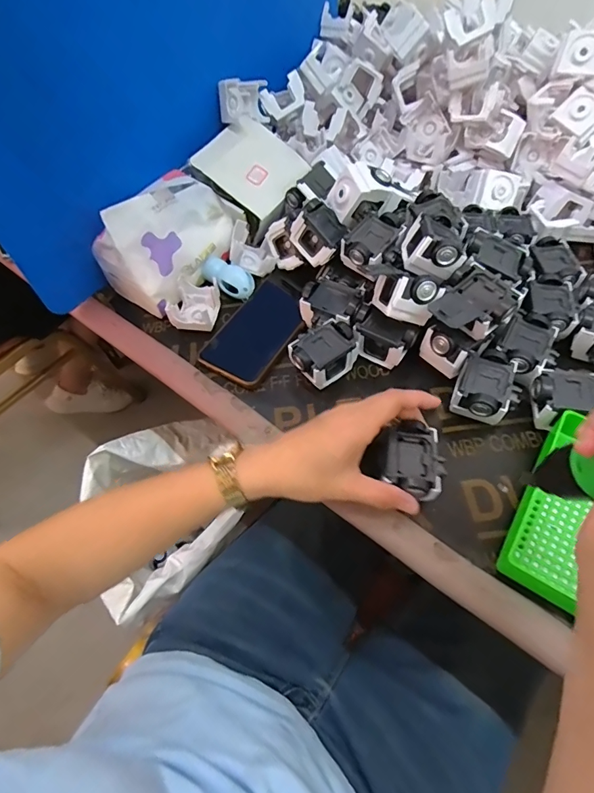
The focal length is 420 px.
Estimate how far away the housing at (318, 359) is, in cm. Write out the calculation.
Edge pixels: (298, 370), (353, 329)
Actual size ~ 6.8 cm
Size in pixels = sqrt((353 - 298)**2 + (370 - 329)**2) = 69 px
Depth = focal length * actual size / size in pixels = 420 * 6.8 / 69 = 41.4 cm
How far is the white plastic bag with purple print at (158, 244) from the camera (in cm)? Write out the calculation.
Edge pixels: (209, 186), (115, 291)
Actual size ~ 15.9 cm
Size in pixels = sqrt((209 - 115)**2 + (291 - 186)**2) = 141 px
Depth = focal length * actual size / size in pixels = 420 * 15.9 / 141 = 47.4 cm
